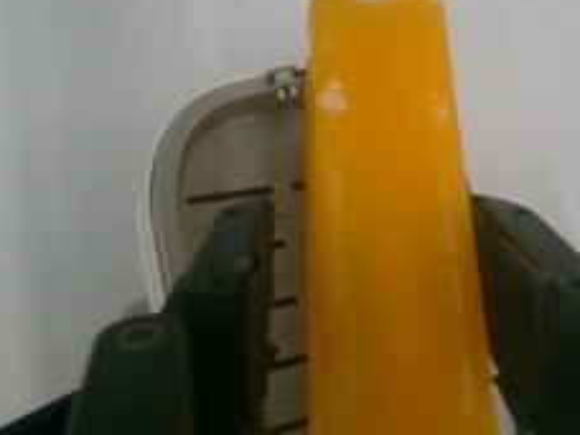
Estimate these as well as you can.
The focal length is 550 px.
**Question:** How far does the sponge near (395, 276) lie from the point of view of this shot (m)? No need to be exact.
**Answer:** 0.09 m.

**Question:** i need the depth for pixel (482, 41)
Answer in m. No need to be exact.
**Answer:** 0.21 m.

**Question:** The sponge near (395, 276) and pixel (471, 375): distance (m)? No need to be exact.
**Answer:** 0.02 m.

